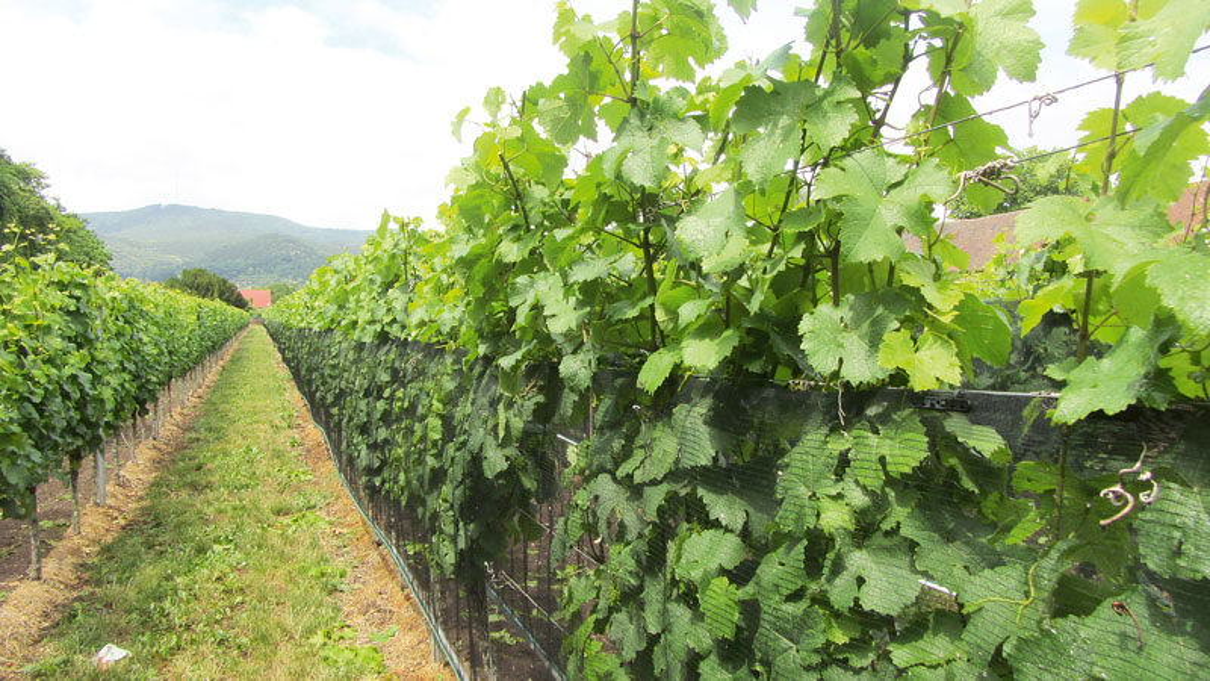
What's the length of the vector from pixel column 865, row 474 to the green grape leaf seen at column 1094, row 230 in cm?
Answer: Approximately 28.4 centimeters.
How far is the plastic clip on wire seen at column 1127, row 497 from me, looking through this camera in cm?
Answer: Approximately 56.1 centimeters.
Which sits in front relative to the camera, the green grape leaf seen at column 1094, row 230 or the vine leaf seen at column 882, row 203?
Answer: The green grape leaf.
Tell me the depth offset from pixel column 865, row 474 to pixel column 657, row 38. (in cm)
Answer: Approximately 32.5 centimeters.
How far is the vine leaf seen at column 882, row 203 to the plastic clip on wire seen at column 1127, row 497 in cm?
Answer: Approximately 31.8 centimeters.
does pixel column 757, row 138 exceed 50 centimeters in distance from the camera
Return a boolean.
Answer: True
